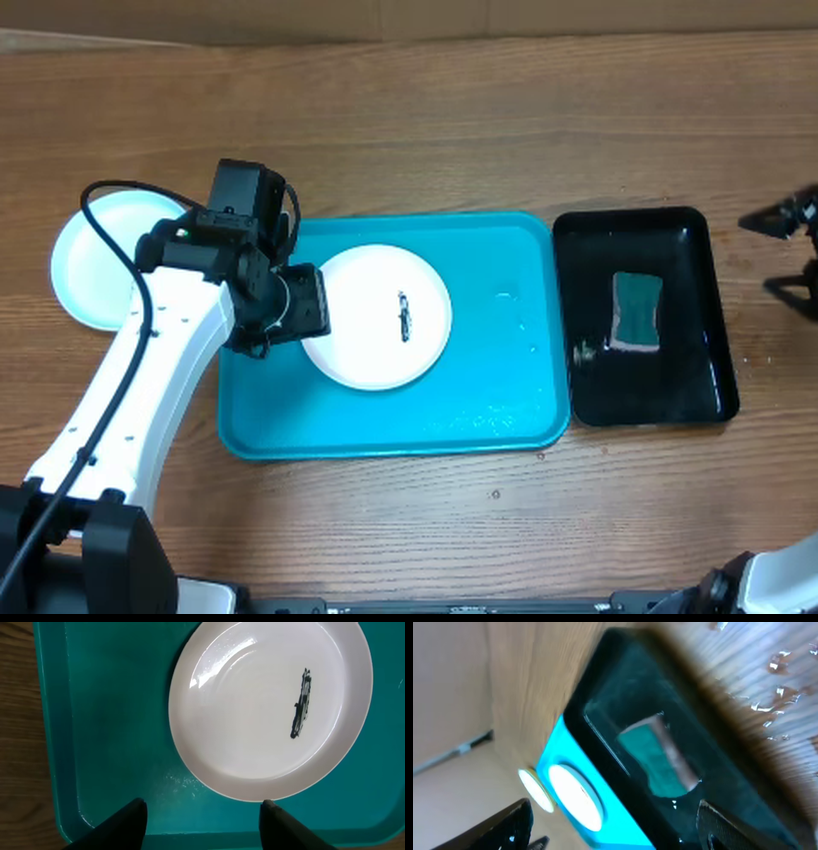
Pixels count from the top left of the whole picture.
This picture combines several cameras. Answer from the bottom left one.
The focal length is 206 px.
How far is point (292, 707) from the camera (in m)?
0.20
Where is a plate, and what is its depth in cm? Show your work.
Location: (254, 717)
Edge pixels: (168, 712), (368, 712)
Span in pixels = 368 - 168 = 200 px
Real span ~ 18.8 cm
Depth = focal length * real span / span in pixels = 206 * 18.8 / 200 = 19.4 cm
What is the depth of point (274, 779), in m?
0.22
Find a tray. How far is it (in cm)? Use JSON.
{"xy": [107, 717], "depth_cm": 17.8}
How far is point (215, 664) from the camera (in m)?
0.17
